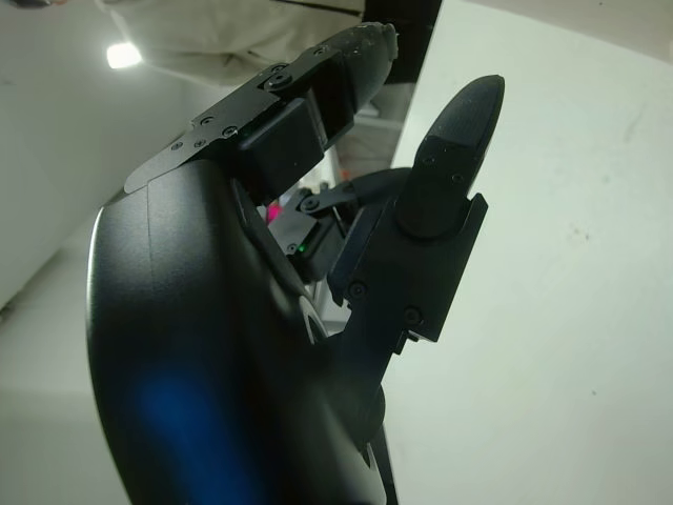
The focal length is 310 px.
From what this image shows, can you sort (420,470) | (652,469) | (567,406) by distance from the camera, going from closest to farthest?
(652,469) < (567,406) < (420,470)

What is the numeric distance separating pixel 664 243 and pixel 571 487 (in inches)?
7.47

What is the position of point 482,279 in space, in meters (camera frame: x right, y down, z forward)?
(0.172, 0.039, 0.349)

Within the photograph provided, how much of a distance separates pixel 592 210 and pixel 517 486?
0.828ft

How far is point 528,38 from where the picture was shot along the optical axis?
29.9cm

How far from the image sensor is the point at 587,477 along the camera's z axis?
21.6cm

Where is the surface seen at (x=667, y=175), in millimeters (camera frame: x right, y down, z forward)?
(200, -41, 178)

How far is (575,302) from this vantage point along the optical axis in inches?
9.30

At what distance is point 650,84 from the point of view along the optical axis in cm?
18.8

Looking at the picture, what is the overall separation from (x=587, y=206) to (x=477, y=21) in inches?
11.74

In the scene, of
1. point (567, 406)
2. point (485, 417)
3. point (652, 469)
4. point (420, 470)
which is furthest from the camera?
point (420, 470)

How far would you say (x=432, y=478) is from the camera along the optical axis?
0.44 metres

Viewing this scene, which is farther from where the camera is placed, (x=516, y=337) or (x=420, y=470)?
(x=420, y=470)

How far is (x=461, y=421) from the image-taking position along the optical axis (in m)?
0.38

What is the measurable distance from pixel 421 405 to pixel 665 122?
1.461 feet

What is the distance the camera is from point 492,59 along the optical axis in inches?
13.82

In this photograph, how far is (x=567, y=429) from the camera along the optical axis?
236mm

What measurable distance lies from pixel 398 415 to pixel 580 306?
43.8 centimetres

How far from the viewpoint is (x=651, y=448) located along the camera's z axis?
0.18 m

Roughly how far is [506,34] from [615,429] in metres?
0.37

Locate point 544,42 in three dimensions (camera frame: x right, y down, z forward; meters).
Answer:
(0.196, -0.183, 0.279)

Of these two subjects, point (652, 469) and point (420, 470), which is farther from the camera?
point (420, 470)

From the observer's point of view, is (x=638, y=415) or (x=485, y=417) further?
(x=485, y=417)
